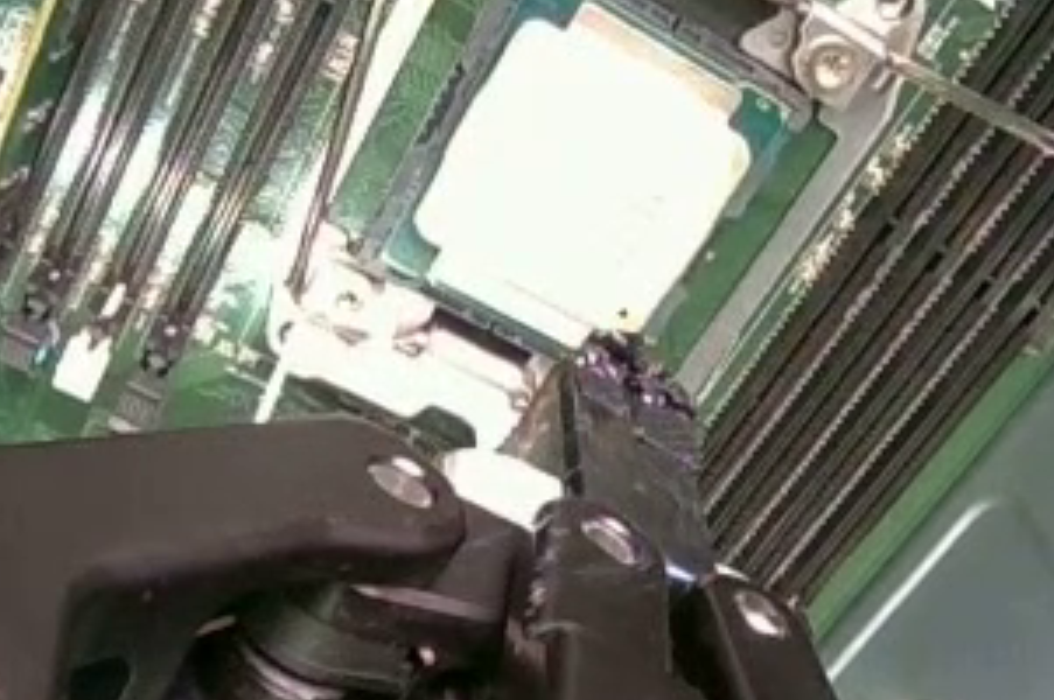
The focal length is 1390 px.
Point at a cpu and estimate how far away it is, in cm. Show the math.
Location: (590, 166)
Edge pixels: (515, 320), (664, 42)
Size in pixels = sqrt((664 - 515)^2 + (320 - 42)^2) = 315 px
True size ≈ 4.9 cm
Depth = focal length * true size / size in pixels = 1390 * 4.9 / 315 = 21.6 cm
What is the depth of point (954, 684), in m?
0.235
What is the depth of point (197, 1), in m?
0.205
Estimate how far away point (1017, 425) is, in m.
0.247
